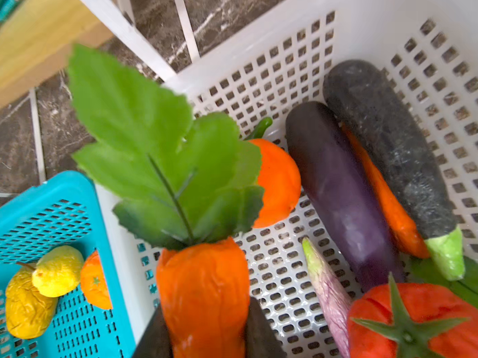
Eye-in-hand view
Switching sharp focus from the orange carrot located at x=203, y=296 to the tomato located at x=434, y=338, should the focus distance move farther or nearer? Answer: farther
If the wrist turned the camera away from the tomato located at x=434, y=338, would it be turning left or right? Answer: left
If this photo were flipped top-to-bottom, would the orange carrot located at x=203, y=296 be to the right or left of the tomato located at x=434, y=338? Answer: left
